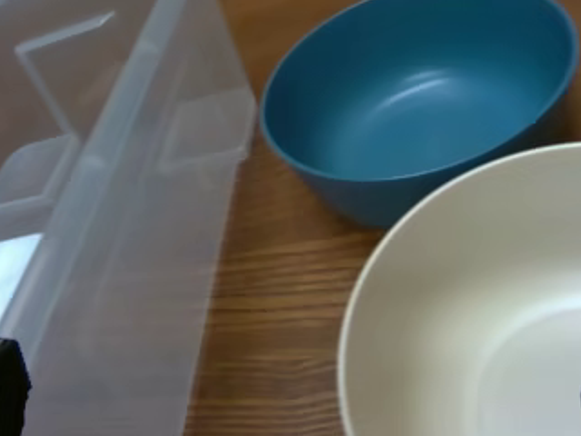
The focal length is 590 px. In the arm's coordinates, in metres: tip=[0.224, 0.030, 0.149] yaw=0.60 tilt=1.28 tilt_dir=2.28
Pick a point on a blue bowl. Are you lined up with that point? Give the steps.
Blue bowl: at (418, 88)
Going straight down, the gripper lands: below the picture
Gap right in the picture ≈ 0.027 m
Gap up in the picture ≈ 0.269 m
Picture right, in the arm's axes = (cos(yaw), sin(yaw)) = (cos(0.60), sin(0.60)) = (0.825, 0.565)
Picture up, in the arm's axes = (-sin(yaw), cos(yaw)) = (-0.565, 0.825)
Move = gap right * picture right + gap up * picture up = 0.027 * (0.825, 0.565) + 0.269 * (-0.565, 0.825) = (-0.130, 0.237) m
New position = tip + move = (0.224, 0.030) + (-0.130, 0.237) = (0.094, 0.267) m
Length of the move = sqrt((-0.130)^2 + 0.237^2) = 0.270 m
Lined up (within 0.02 m)? 0.270 >= 0.02, so no
